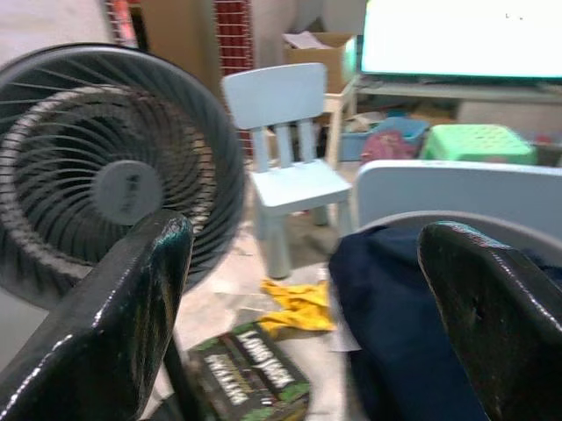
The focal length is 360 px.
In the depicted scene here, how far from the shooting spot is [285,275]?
4.305 ft

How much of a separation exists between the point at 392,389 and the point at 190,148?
0.952 feet

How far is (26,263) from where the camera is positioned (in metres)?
0.322

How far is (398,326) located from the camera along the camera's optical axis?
261 mm

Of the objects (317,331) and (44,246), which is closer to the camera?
(44,246)

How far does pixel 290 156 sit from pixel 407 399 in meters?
1.173

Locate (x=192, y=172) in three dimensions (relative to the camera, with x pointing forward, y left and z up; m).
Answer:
(0.391, 0.100, 0.041)

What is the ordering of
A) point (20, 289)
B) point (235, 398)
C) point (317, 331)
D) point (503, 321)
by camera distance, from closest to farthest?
1. point (503, 321)
2. point (20, 289)
3. point (235, 398)
4. point (317, 331)

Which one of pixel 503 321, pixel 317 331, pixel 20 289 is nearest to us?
pixel 503 321

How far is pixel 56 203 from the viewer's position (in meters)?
0.329

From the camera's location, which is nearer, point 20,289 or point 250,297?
point 20,289

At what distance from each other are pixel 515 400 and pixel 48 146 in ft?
1.195

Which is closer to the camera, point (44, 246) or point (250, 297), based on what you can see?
point (44, 246)

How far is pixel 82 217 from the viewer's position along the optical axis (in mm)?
339

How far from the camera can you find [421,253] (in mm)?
106

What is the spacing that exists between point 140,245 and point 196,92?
1.027 feet

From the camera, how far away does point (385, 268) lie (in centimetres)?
28.3

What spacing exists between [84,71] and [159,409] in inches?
27.76

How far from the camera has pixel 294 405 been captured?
0.797m

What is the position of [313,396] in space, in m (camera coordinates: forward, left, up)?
(0.938, -0.076, -0.487)

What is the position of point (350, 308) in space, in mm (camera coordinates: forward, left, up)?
(302, -55, -82)

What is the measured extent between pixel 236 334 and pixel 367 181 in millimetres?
570

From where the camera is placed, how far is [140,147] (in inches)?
14.02
